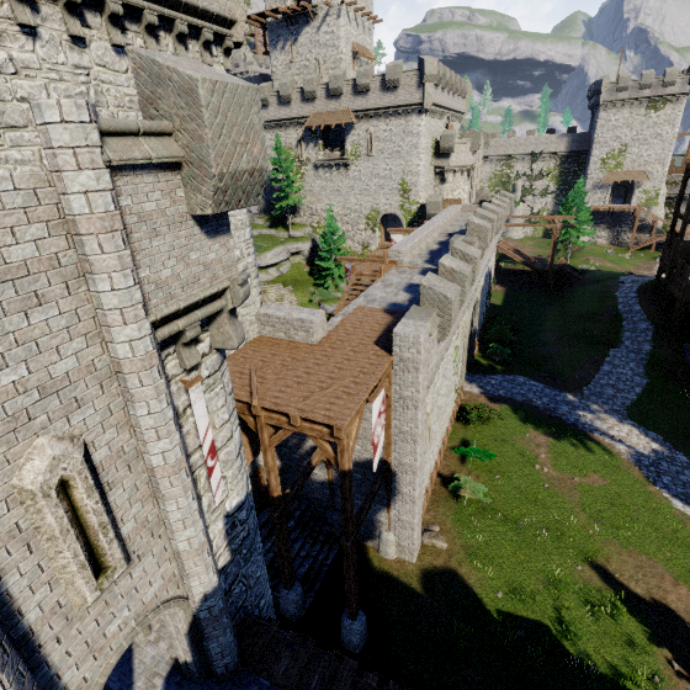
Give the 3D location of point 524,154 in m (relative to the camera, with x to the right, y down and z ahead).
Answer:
(29.37, -31.45, 64.53)

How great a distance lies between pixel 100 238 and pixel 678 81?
74.2 metres

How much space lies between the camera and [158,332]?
5.88m

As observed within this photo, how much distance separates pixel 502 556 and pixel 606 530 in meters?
5.35

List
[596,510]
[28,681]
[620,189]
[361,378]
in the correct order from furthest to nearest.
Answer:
[620,189] > [596,510] > [361,378] > [28,681]

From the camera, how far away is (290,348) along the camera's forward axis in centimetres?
1449

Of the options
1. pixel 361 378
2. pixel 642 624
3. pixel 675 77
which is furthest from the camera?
pixel 675 77

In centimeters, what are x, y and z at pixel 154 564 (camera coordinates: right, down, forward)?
(-338, 387, 705)

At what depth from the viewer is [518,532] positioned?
61.5 feet

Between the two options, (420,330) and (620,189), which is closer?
(420,330)

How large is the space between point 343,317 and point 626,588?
15.5 m

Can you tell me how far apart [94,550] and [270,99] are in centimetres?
4769

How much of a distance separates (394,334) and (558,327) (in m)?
30.1

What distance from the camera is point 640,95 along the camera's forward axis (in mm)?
53765

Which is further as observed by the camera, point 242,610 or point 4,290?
point 242,610

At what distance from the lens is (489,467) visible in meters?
22.6

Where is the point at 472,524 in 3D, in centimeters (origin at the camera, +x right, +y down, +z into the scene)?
(592, 834, 1918)

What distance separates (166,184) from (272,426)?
8.42 metres

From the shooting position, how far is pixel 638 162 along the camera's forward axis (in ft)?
188

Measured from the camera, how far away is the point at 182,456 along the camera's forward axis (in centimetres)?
650

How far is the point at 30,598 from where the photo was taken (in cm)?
514

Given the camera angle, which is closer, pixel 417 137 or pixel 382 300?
pixel 382 300

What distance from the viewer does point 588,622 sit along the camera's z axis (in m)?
15.3
